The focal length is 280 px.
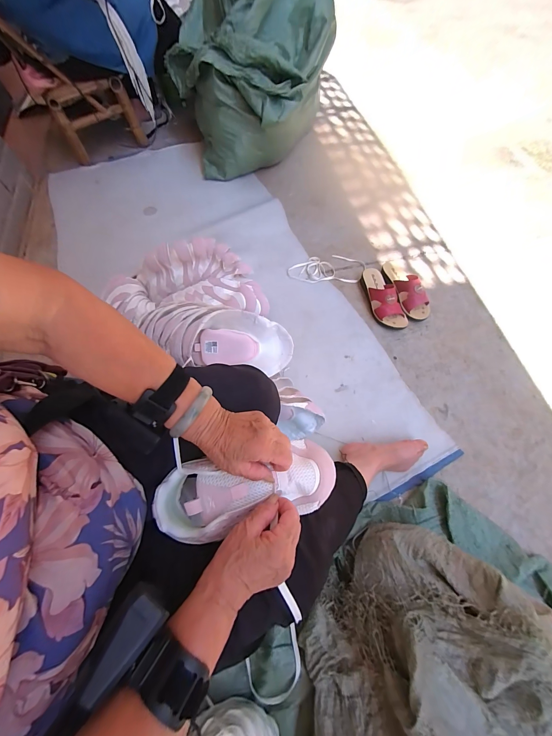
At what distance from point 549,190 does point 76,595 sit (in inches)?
71.65

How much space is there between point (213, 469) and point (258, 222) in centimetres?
89.8

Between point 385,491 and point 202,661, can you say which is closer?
point 202,661

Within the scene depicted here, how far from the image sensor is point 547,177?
3.820 ft

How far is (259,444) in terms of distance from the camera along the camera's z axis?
31.2cm

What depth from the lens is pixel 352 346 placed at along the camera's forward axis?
0.825 m

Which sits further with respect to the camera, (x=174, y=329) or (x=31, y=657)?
(x=174, y=329)

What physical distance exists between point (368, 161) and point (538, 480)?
1.238 metres

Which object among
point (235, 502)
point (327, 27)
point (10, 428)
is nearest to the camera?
point (10, 428)

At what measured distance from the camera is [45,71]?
910 mm

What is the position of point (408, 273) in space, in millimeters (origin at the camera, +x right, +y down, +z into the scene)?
(432, -308, 913)

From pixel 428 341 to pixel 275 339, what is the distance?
0.522m

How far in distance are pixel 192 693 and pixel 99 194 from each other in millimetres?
1432

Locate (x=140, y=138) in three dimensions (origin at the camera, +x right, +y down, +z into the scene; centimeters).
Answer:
(-57.6, -98.0, 119.2)

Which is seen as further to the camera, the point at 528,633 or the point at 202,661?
the point at 528,633

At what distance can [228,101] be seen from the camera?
900 millimetres

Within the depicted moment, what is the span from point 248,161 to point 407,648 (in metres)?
1.355

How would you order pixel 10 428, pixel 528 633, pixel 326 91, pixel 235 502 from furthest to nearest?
1. pixel 326 91
2. pixel 528 633
3. pixel 235 502
4. pixel 10 428

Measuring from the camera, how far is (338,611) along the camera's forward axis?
53.0 centimetres

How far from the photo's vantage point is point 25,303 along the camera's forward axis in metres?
0.217

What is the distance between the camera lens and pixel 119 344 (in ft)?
0.880

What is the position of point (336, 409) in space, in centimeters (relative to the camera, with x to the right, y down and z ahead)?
(16.3, 11.0, 75.9)

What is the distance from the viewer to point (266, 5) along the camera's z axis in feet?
2.780
